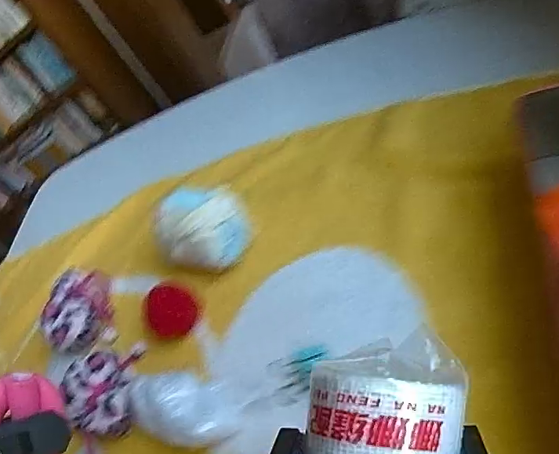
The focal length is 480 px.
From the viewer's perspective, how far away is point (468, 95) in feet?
1.148

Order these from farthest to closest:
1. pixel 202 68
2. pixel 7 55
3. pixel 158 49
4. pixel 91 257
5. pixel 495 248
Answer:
pixel 202 68 > pixel 158 49 > pixel 7 55 > pixel 91 257 > pixel 495 248

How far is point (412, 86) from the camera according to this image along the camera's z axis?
393 millimetres

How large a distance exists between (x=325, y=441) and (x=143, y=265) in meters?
0.336

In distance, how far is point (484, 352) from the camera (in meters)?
0.217

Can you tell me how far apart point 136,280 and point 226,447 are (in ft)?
0.604

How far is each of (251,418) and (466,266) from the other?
0.491 ft

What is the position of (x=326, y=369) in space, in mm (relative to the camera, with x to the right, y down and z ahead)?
(10, 30, 100)

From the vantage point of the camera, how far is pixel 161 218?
1.065 feet

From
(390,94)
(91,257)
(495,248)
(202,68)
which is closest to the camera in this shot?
(495,248)

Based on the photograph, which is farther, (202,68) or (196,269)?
(202,68)

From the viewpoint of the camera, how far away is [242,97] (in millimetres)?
524

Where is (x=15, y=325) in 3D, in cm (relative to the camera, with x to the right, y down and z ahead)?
(-29.0, 9.0, 45.9)

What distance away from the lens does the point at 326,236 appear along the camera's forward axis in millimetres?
319

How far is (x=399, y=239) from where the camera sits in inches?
11.37

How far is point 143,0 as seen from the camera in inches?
54.57

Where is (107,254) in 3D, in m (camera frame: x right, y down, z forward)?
(-0.167, 0.021, 0.445)

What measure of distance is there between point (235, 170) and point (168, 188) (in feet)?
0.258

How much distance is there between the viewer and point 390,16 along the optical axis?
521 mm

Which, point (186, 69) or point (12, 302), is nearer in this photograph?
point (12, 302)

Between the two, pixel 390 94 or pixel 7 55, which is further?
pixel 7 55

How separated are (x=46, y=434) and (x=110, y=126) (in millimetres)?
1514

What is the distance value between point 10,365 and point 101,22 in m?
1.293
